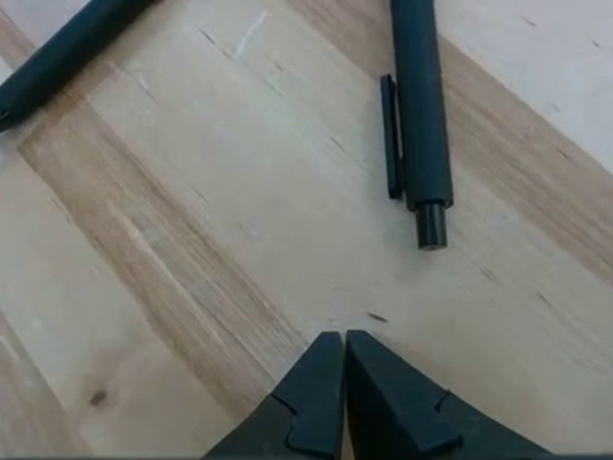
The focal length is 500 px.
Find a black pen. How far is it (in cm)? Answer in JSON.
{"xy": [100, 23], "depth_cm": 13.7}
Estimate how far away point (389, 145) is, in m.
0.113
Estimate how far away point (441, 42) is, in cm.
11.9
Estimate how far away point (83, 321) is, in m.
0.129
